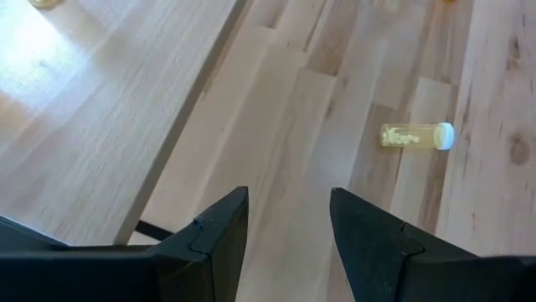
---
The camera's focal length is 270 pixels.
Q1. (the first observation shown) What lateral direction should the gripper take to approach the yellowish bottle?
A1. right

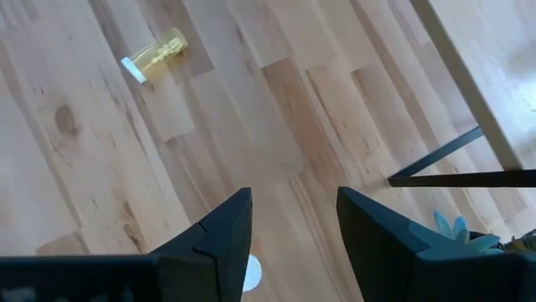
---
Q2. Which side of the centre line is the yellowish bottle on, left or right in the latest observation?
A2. left

